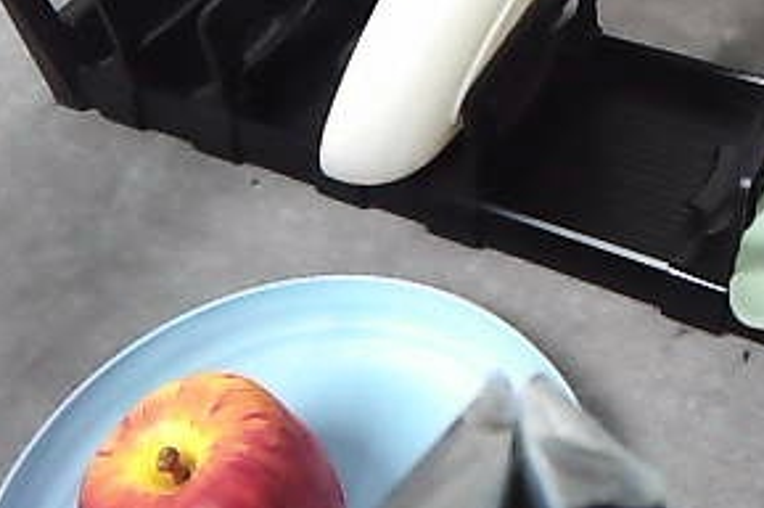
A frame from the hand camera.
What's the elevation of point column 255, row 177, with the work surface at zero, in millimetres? 0
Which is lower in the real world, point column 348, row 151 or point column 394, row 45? point column 348, row 151
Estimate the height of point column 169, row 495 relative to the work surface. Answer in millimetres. 67
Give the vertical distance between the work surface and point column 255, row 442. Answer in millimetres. 70
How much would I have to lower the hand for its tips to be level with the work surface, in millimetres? 242
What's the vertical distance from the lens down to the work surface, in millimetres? 359
